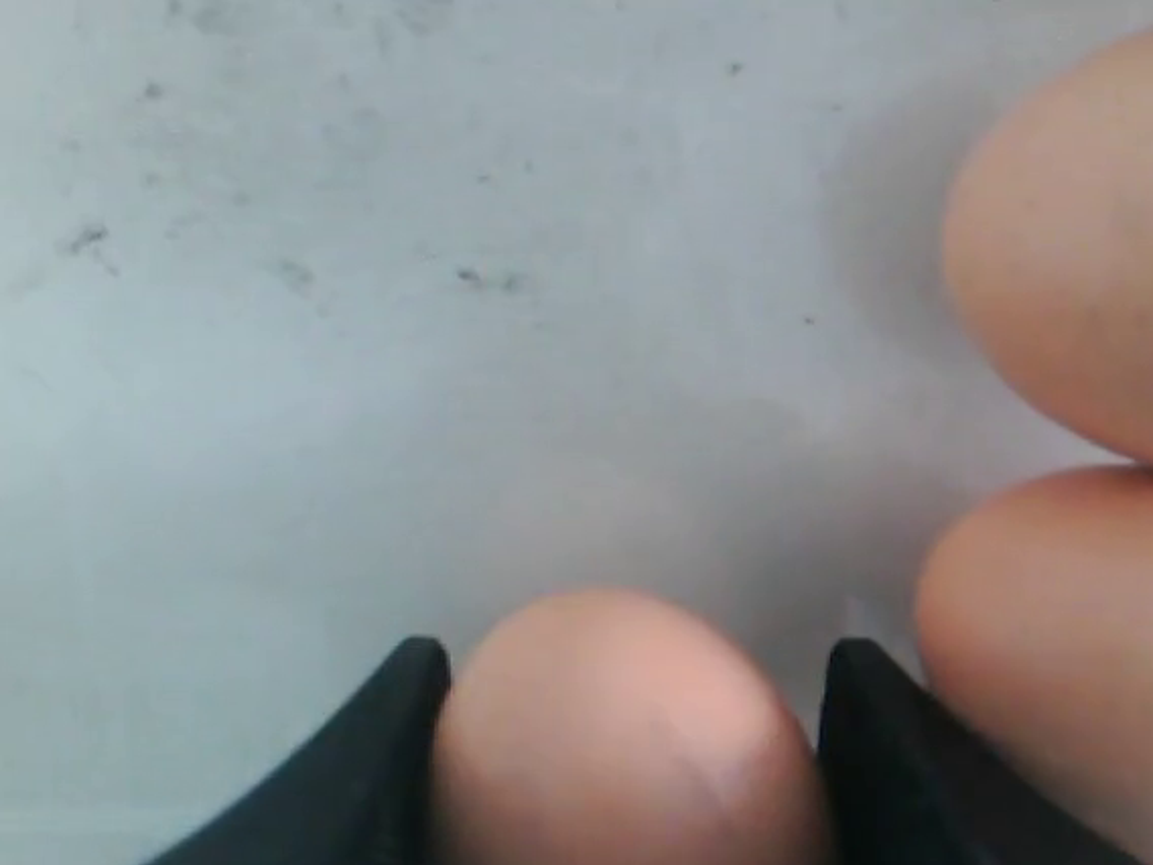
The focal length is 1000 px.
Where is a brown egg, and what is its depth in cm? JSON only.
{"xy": [634, 813], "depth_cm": 8.8}
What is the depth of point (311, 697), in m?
0.128
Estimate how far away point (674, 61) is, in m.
0.110
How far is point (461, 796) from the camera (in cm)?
9.4
